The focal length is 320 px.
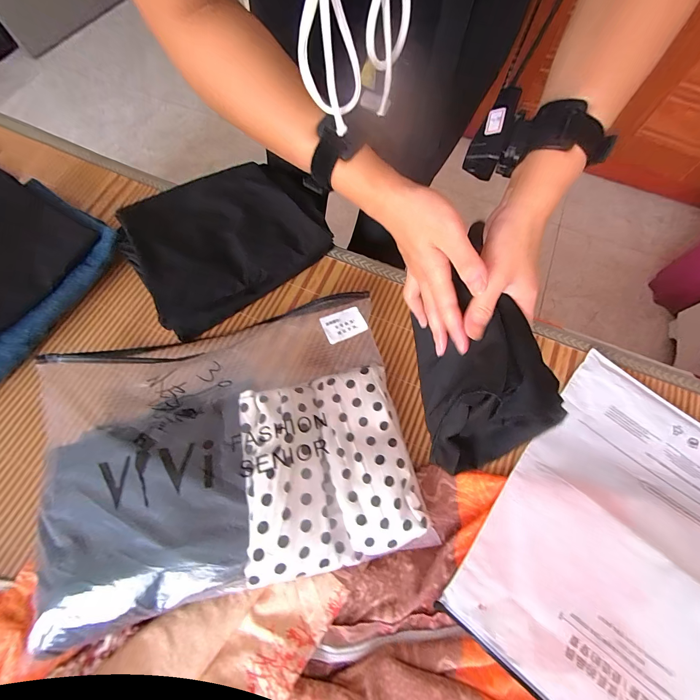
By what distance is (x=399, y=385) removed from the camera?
0.47m

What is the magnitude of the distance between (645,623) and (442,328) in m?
0.40

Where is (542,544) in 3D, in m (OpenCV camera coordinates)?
(0.234, 0.236, 0.383)

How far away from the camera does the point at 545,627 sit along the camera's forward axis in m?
0.35

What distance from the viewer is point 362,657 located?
339 millimetres

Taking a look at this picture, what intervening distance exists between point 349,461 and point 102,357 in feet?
1.25

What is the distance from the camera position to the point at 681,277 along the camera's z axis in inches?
36.80

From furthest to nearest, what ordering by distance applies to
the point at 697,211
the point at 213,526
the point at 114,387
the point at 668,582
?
1. the point at 697,211
2. the point at 114,387
3. the point at 668,582
4. the point at 213,526

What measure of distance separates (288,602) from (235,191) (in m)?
0.57

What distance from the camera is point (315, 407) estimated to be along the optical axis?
0.42 meters

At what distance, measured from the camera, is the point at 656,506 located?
1.324 ft

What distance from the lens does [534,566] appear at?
0.37 m

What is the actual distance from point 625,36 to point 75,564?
64.8 cm

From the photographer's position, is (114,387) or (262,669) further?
(114,387)

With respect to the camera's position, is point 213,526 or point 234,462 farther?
point 234,462

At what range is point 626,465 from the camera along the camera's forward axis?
1.406ft

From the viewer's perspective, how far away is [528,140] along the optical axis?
0.26 meters

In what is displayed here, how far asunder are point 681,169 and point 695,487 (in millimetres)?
1189

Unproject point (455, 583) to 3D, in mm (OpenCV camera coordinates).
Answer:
(121, 269, 365)

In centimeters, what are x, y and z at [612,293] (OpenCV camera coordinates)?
(87.2, -18.7, 104.9)

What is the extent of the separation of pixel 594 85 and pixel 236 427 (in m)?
0.46

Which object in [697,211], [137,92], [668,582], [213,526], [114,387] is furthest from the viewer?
[137,92]

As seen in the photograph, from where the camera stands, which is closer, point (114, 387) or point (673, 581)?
point (673, 581)
